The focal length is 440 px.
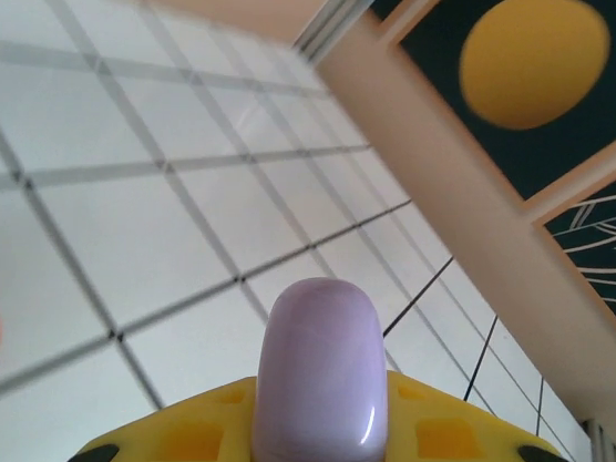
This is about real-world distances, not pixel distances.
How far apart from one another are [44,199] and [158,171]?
88 mm

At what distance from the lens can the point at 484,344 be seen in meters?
0.522

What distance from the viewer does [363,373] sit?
0.210 ft

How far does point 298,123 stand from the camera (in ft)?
1.720

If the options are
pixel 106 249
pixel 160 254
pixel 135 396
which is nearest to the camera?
pixel 135 396

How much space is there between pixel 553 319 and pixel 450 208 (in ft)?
0.724

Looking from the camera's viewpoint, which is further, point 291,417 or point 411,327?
point 411,327

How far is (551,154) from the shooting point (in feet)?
1.980

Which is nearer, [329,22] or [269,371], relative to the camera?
[269,371]

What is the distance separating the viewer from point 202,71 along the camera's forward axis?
44.0cm

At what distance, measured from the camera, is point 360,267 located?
42.8cm

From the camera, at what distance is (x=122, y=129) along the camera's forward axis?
31.4 centimetres

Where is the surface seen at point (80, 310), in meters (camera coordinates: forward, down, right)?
(0.217, 0.040, -0.113)

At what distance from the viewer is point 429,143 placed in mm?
680

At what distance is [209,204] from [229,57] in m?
0.249

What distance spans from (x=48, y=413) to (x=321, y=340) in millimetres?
172

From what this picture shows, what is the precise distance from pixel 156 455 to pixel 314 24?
74.2 centimetres

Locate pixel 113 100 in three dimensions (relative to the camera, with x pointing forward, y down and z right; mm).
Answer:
(325, -97, -144)

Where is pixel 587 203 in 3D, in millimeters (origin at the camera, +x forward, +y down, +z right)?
(593, -38, 382)

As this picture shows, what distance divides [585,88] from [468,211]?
0.220m

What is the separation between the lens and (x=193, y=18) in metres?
0.497

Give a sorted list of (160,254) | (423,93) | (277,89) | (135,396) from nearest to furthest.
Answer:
1. (135,396)
2. (160,254)
3. (277,89)
4. (423,93)
